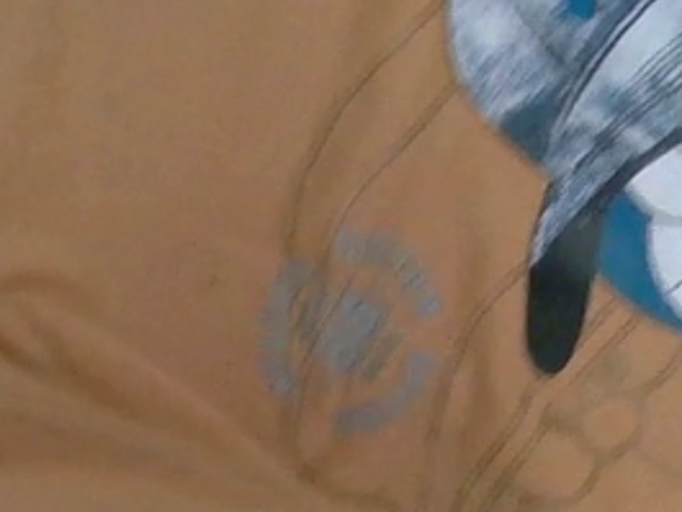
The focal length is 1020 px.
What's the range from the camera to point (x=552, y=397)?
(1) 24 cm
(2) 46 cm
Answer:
1
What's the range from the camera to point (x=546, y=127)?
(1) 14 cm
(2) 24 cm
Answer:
2
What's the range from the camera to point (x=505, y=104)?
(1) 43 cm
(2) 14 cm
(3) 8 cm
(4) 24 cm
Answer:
4
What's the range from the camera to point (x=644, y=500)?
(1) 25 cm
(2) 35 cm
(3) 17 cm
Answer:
1
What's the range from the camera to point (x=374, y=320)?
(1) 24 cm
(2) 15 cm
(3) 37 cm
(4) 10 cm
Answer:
1
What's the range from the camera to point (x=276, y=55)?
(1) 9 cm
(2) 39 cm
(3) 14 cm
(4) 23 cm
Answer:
4
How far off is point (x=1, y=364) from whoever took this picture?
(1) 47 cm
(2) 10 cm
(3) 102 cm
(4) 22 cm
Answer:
4
